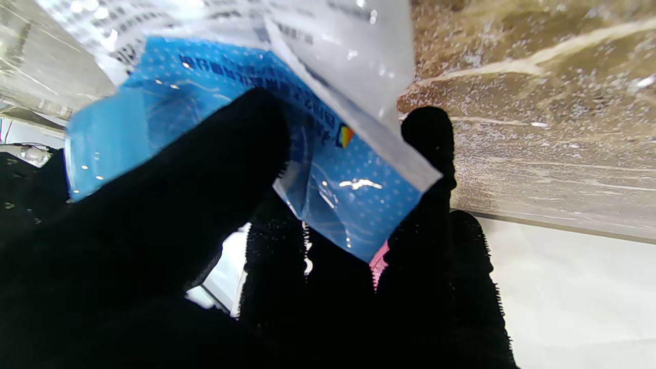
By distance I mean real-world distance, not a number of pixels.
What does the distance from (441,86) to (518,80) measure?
0.03m

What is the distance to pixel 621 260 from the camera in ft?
1.39

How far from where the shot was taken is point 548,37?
0.08m

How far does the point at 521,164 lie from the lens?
188mm

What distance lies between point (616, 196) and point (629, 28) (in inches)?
7.84

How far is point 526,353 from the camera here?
0.47m

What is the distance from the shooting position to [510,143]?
0.16m

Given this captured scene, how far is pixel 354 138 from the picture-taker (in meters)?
0.08

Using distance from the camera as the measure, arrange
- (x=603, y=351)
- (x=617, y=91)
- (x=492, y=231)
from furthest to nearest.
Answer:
(x=492, y=231) > (x=603, y=351) > (x=617, y=91)

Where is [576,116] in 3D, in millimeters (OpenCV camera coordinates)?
(101, -30, 115)

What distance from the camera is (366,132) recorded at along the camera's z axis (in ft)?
0.26

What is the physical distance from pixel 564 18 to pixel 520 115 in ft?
0.19

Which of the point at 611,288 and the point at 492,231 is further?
the point at 492,231

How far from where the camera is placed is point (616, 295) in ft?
1.37

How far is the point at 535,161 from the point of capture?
175mm

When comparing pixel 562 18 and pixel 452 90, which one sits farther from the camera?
pixel 452 90

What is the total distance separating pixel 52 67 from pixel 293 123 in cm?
28.8

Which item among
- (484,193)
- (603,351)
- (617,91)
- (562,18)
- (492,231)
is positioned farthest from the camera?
(492,231)

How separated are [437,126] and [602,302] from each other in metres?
0.55

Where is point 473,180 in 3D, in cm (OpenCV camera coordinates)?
(13.2, -0.8, 26.1)

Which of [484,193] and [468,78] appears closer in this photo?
[468,78]

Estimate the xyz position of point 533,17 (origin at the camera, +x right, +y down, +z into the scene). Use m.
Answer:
(0.054, -0.046, 0.074)

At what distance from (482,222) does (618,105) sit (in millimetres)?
516
